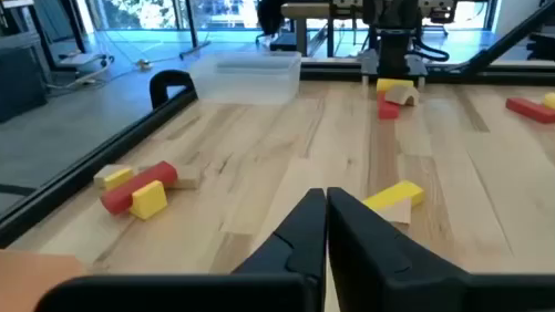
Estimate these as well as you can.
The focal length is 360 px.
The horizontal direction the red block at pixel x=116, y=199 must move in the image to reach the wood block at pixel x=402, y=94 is right.
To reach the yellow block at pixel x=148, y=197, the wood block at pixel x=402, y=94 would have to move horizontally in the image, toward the left.
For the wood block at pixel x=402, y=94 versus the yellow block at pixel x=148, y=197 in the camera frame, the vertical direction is up.
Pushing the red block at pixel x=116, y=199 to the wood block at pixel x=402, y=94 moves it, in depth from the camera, farther
